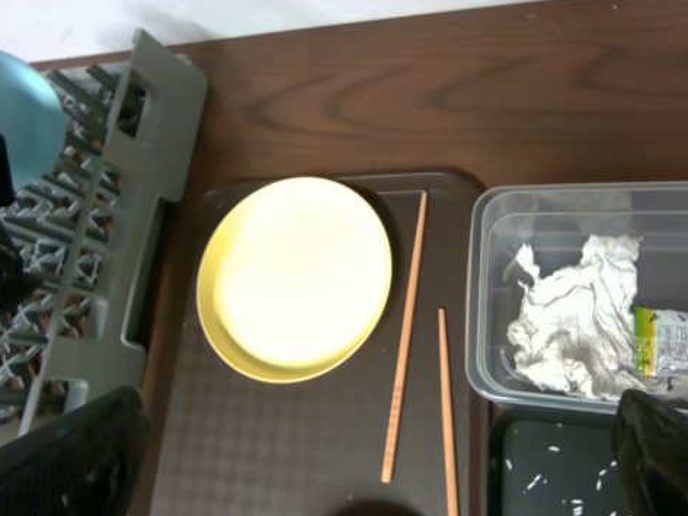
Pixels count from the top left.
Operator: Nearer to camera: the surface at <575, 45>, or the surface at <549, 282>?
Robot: surface at <549, 282>
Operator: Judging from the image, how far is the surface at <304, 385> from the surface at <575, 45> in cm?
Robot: 38.8
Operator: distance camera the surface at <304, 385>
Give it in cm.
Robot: 40.2
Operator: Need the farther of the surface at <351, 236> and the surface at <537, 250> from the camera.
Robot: surface at <351, 236>
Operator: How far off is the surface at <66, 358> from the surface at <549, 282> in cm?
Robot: 38.1
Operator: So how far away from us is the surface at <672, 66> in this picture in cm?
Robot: 38.0
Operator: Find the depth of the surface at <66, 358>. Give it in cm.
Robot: 39.0
